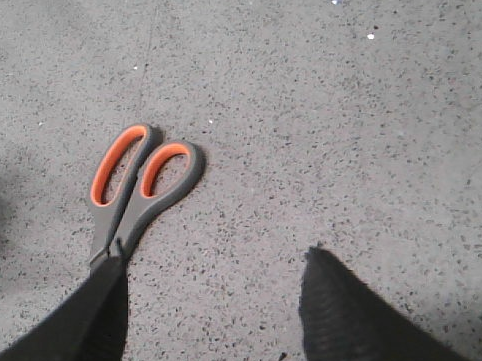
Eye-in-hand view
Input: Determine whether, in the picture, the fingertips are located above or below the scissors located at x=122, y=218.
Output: Below.
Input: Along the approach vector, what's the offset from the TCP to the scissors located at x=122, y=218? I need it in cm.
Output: 18.2 cm.
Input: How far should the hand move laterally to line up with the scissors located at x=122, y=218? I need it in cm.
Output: 6.0 cm left.
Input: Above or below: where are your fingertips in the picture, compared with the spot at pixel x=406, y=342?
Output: Above.
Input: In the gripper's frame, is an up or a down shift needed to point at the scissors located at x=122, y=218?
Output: Down.
